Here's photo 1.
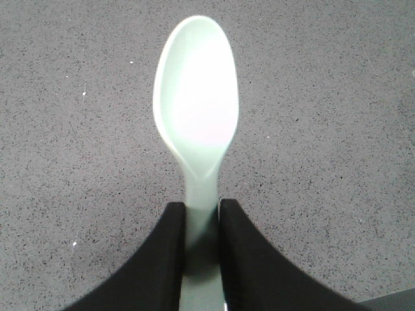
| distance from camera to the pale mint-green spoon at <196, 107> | 11.9 cm. |
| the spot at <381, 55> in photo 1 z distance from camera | 53.1 cm. |
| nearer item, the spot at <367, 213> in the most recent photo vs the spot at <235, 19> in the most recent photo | The spot at <367, 213> in the most recent photo. |
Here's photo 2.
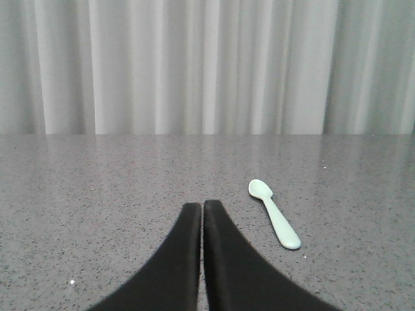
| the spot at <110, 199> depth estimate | 45.0 cm. |
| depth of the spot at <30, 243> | 34.6 cm. |
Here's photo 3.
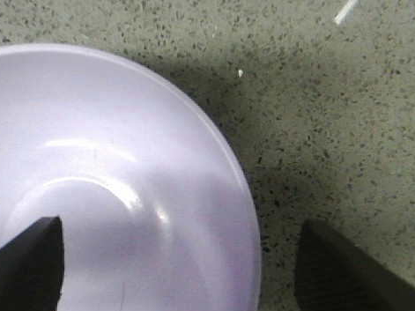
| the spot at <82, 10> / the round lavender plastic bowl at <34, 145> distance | 7.2 cm. |
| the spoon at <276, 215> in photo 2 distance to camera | 39.7 cm. |
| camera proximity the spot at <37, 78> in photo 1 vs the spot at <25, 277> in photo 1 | The spot at <25, 277> in photo 1. |
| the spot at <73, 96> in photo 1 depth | 45.4 cm. |
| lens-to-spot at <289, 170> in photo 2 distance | 56.8 cm. |
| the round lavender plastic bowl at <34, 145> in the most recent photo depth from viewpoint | 17.5 cm. |
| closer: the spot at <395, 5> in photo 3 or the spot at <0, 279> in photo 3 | The spot at <0, 279> in photo 3. |
